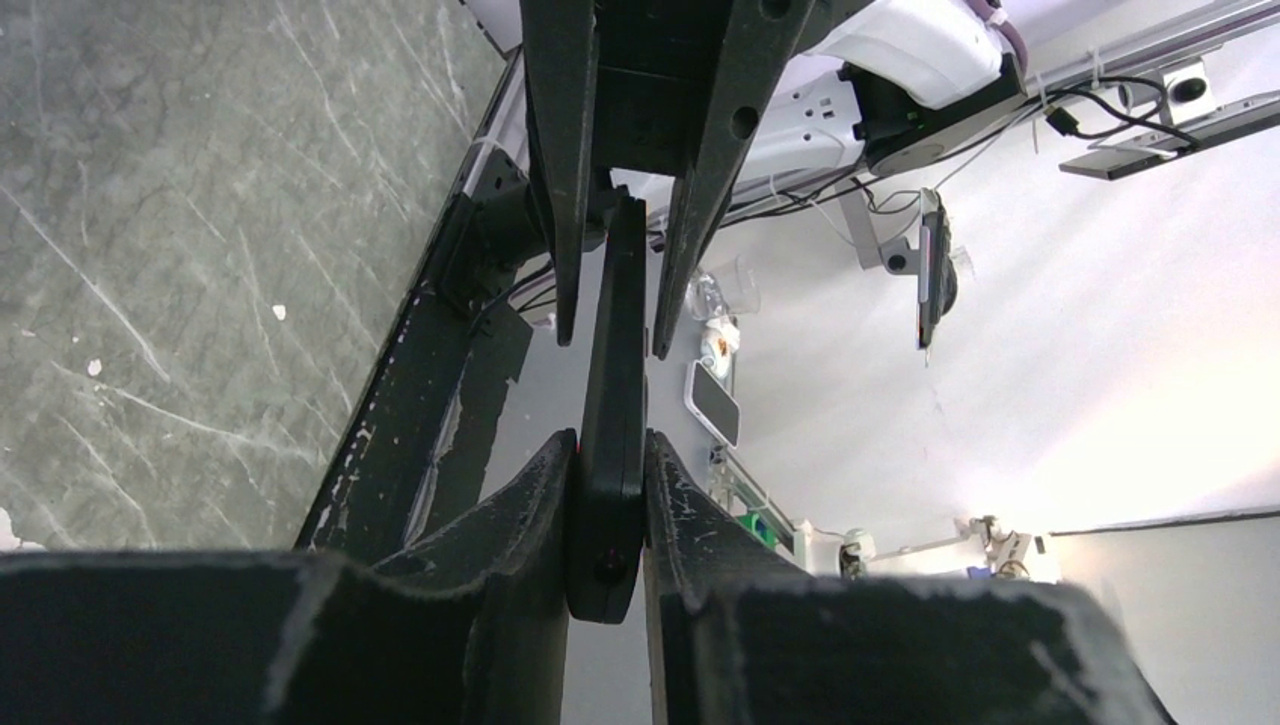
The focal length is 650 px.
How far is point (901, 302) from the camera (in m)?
1.292
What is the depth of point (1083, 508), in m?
1.799
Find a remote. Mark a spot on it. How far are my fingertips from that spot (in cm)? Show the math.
Where the fingertips would meet: pixel (611, 443), depth ≈ 14.9 cm
Remote: pixel (612, 423), depth ≈ 12.4 cm
Forward = object depth - fingertip depth = 12.4 - 14.9 = -2.5 cm
Right of the fingertips ≈ 0.1 cm
Down from the fingertips ≈ -0.7 cm
Total distance = √(forward² + right² + down²) = √((-2.5)² + 0.1² + (-0.7)²) = 2.6 cm
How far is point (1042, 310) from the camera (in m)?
1.271
